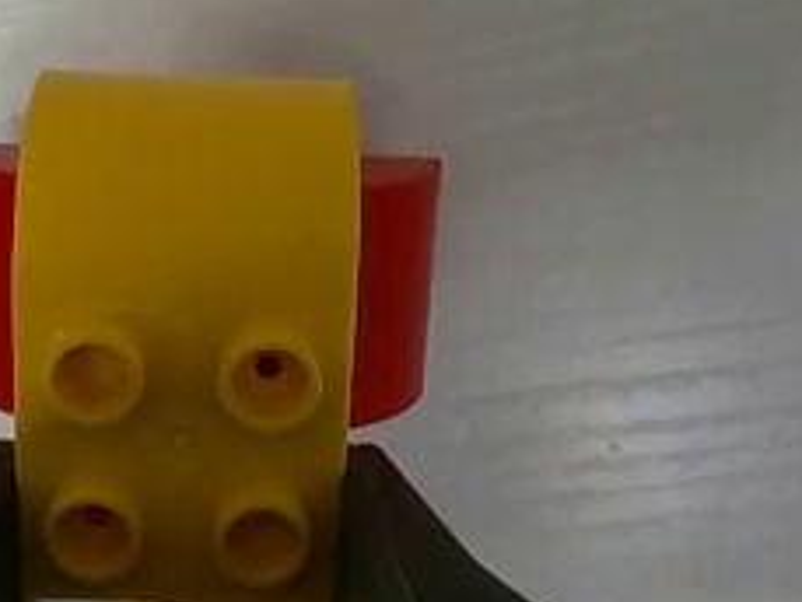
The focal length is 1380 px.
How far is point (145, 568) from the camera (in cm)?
13.3
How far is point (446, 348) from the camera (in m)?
0.199
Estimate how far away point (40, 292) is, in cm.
12.6
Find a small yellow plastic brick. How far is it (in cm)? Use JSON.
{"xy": [183, 204], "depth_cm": 12.7}
